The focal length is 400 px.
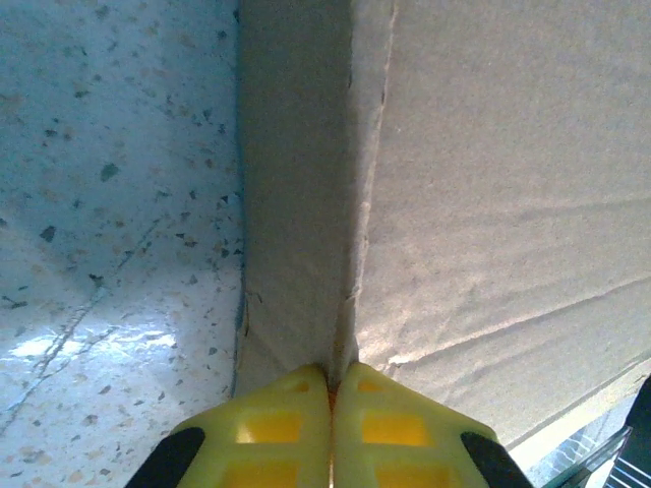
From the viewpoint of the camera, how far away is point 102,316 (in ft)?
0.328

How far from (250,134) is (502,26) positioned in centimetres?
9.1

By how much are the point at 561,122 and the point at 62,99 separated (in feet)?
0.589

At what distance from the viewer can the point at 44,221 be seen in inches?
3.40

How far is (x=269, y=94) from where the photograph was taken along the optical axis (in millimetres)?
94

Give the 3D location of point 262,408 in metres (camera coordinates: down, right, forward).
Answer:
(0.029, -0.011, 0.071)

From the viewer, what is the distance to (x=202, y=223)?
10.8 cm

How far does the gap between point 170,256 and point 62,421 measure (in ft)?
0.167

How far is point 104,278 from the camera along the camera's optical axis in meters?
0.098

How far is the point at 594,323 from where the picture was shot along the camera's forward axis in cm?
29.2

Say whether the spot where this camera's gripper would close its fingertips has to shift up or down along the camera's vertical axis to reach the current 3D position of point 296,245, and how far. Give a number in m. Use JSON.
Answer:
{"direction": "up", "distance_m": 0.034}

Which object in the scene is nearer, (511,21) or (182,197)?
(182,197)

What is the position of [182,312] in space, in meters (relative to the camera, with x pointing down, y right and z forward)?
(0.020, -0.041, 0.113)

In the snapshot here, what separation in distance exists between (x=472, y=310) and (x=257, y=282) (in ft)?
0.370

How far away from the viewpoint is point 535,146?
6.42 inches

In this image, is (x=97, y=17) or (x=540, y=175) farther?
(x=540, y=175)

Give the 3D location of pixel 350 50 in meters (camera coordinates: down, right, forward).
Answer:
(-0.040, 0.005, 0.081)

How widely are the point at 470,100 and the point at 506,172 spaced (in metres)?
0.041

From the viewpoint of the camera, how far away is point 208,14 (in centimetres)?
9.3

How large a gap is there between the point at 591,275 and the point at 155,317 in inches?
10.27

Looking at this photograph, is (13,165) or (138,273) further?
(138,273)

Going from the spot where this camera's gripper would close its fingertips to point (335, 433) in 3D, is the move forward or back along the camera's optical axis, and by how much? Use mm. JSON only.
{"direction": "back", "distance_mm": 30}

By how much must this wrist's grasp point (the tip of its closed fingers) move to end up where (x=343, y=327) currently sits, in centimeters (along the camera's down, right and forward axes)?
(-1.5, 0.3, -0.4)

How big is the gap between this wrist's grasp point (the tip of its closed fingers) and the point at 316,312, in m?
0.018

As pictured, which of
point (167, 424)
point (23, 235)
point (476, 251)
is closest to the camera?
point (23, 235)

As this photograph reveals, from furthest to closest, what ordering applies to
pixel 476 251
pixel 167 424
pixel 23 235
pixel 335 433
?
pixel 476 251
pixel 167 424
pixel 23 235
pixel 335 433

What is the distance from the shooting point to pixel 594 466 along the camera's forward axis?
0.585 meters
